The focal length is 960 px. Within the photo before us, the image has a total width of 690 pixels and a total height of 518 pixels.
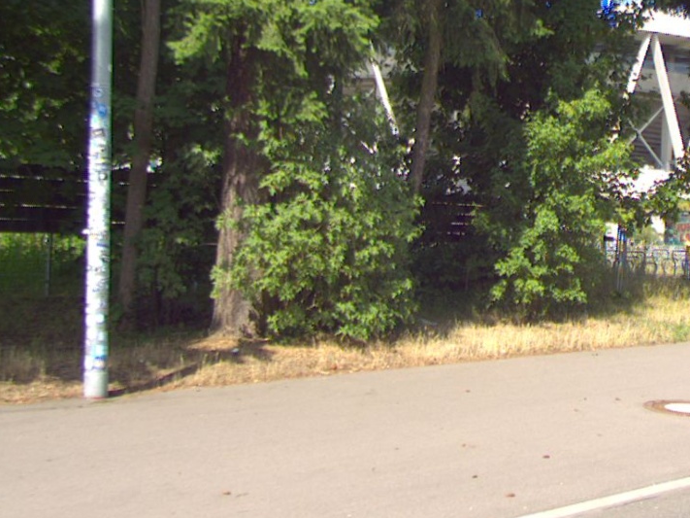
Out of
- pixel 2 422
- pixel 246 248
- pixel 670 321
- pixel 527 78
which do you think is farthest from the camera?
pixel 527 78

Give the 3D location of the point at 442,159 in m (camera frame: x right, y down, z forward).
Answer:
(1.90, -1.84, 18.46)

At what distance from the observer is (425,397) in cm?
917

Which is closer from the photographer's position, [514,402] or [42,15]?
[514,402]

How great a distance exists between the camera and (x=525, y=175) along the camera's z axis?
1507 cm

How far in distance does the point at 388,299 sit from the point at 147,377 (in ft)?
16.2

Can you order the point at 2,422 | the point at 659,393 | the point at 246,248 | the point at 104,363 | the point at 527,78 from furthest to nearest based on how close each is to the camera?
the point at 527,78, the point at 246,248, the point at 104,363, the point at 659,393, the point at 2,422

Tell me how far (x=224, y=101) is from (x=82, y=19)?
7.65ft

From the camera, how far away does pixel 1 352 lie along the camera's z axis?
1134 cm

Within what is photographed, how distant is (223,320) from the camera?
1176 cm

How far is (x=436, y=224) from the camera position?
17.9m

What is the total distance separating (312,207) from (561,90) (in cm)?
557

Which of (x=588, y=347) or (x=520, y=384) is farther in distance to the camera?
(x=588, y=347)

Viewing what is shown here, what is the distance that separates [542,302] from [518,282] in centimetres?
132

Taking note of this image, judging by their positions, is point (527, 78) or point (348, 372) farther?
point (527, 78)

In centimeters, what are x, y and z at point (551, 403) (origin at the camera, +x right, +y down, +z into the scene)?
(197, 132, 898)

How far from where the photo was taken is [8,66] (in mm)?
15215

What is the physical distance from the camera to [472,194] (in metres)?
17.6

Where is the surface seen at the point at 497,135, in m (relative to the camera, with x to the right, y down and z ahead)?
(2.74, -2.12, 16.99)

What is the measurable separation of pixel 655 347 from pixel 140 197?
23.9 ft

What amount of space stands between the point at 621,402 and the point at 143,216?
6.49m

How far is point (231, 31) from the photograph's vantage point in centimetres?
1111

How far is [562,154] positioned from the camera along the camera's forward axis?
14194 millimetres
